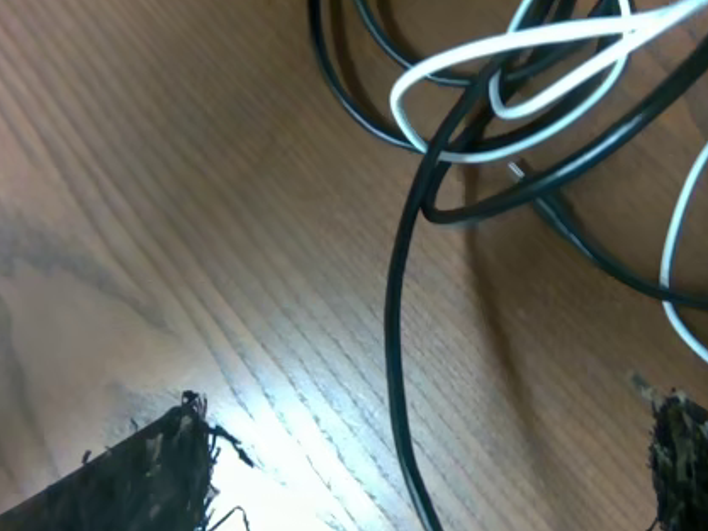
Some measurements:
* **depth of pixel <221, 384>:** 0.214 metres
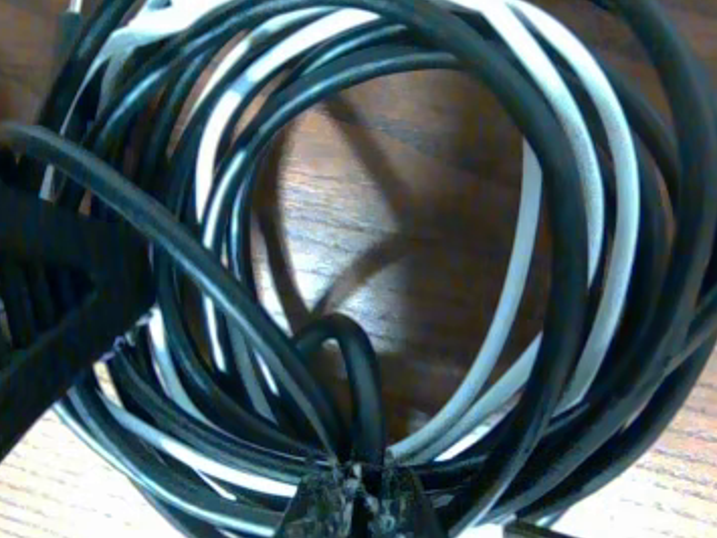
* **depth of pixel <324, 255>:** 0.131 metres
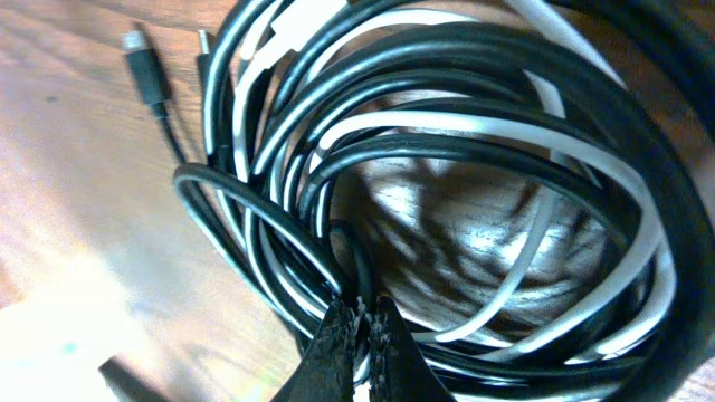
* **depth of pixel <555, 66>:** 0.065 metres
